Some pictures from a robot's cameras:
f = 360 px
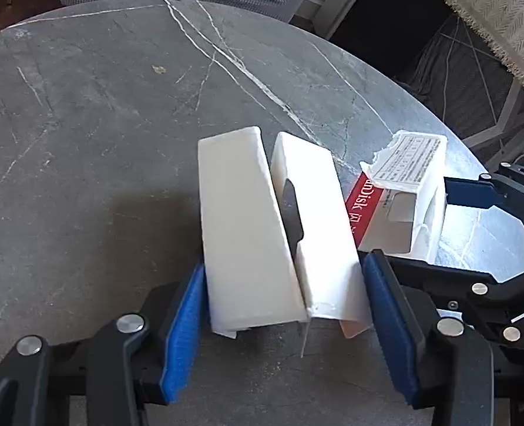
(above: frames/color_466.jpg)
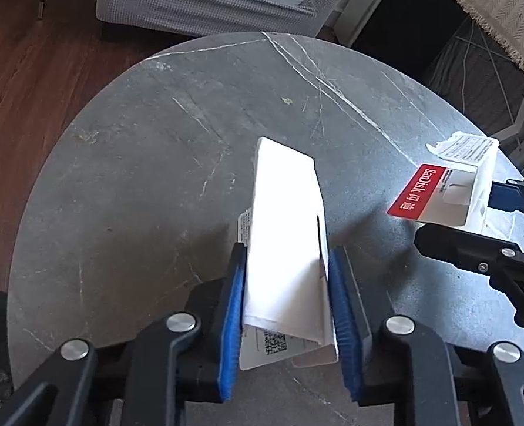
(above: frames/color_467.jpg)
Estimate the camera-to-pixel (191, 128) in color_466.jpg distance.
Approx. 17.8 cm.
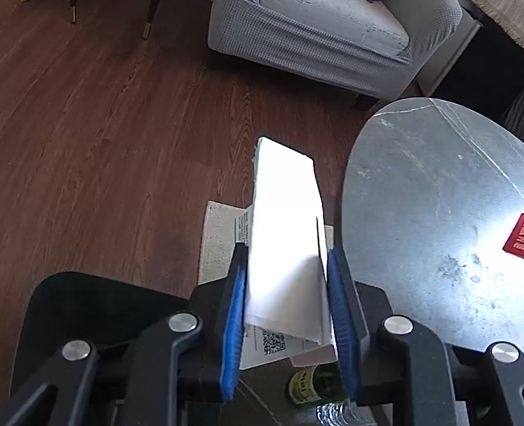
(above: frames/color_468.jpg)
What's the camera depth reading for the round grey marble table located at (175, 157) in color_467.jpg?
Approx. 18.3 cm.
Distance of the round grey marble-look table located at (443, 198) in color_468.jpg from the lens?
Approx. 26.2 cm.
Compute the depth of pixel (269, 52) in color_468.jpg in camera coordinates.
Approx. 99.8 cm.
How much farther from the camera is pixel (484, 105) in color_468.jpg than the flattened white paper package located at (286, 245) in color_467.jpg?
137.0 cm.
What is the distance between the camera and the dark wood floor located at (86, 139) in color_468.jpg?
Approx. 80.6 cm.
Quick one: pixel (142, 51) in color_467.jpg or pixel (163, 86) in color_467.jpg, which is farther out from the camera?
Pixel (142, 51) in color_467.jpg.
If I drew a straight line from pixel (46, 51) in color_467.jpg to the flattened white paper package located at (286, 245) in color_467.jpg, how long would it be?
Approx. 108.7 cm.
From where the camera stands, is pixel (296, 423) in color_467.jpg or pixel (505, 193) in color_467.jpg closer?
Pixel (296, 423) in color_467.jpg.
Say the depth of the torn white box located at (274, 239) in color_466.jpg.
Approx. 11.1 cm.
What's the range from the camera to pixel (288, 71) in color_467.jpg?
Approx. 26.7 cm.
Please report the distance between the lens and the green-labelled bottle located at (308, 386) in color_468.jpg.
Approx. 43.7 cm.
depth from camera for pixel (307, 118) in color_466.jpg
Approx. 22.4 cm.
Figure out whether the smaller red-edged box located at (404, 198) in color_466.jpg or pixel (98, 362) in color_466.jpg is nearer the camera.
Pixel (98, 362) in color_466.jpg.
